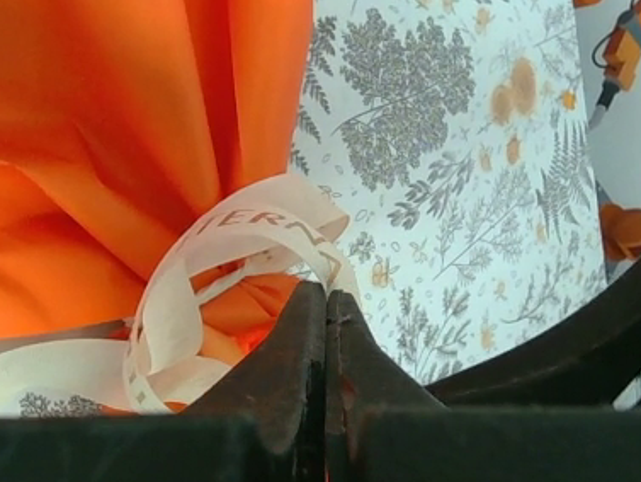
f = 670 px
1. I'm checking: point (597, 367) further than 14 centimeters from the camera? Answer yes or no.
yes
2. Point (364, 149) closer than 50 centimeters to the lens? Answer yes or no.
yes
3. Give me the range from the camera to point (337, 120). Use centimeters. Tell me briefly.
Point (337, 120) lies at roughly 37.0 centimeters from the camera.
